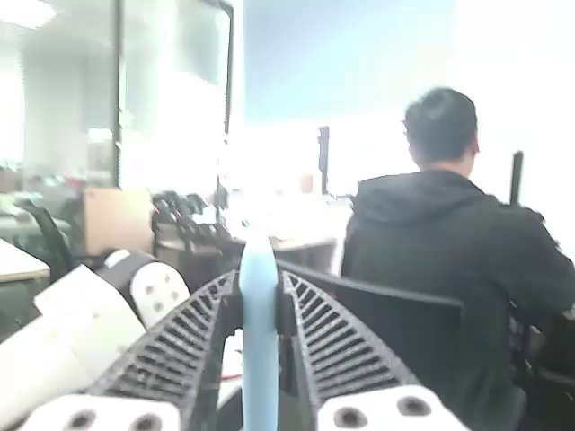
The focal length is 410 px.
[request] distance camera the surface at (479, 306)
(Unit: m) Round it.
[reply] 0.8 m
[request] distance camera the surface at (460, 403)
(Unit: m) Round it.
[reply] 0.7 m
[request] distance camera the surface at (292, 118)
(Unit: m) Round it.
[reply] 3.3 m
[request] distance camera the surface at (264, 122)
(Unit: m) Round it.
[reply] 3.5 m
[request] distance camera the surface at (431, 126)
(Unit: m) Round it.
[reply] 0.9 m
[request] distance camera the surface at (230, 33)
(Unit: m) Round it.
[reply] 3.6 m
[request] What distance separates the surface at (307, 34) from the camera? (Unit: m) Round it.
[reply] 3.1 m
